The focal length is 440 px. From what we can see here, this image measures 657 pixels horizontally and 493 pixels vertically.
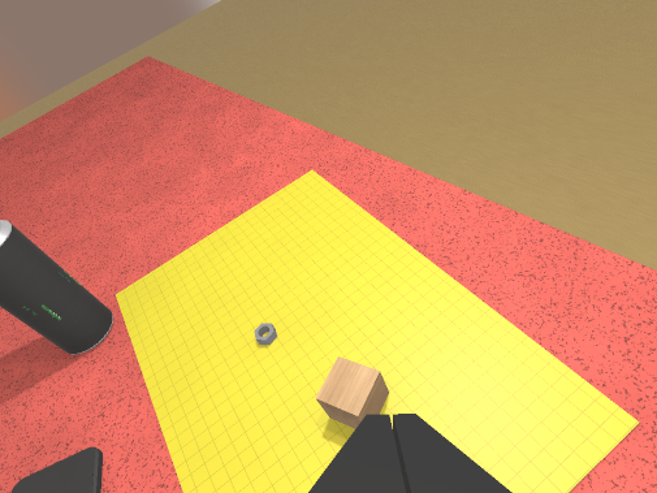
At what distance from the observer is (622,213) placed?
53.08 inches

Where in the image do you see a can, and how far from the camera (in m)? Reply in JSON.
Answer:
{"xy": [29, 285], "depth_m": 0.366}

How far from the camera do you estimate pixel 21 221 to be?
2.125 feet

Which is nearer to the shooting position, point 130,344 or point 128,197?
point 130,344

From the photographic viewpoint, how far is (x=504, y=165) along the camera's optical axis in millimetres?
1657

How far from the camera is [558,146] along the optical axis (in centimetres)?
164.1

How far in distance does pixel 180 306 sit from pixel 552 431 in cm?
33.1

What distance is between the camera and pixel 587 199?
4.685 ft

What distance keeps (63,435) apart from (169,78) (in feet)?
2.302

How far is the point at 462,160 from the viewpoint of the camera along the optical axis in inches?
68.83

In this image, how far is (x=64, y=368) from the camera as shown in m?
0.421

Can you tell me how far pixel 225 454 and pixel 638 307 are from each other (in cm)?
30.7

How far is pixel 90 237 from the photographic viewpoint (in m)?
0.566

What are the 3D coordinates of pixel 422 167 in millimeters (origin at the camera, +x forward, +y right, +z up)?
(1795, 386, 324)

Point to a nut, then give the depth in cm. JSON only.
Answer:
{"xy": [264, 329], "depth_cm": 37.4}

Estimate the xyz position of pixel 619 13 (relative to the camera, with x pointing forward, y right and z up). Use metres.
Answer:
(2.153, 1.450, 1.155)

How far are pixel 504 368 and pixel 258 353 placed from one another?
19.1 cm

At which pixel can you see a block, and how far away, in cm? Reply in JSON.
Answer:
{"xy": [351, 392], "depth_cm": 28.1}
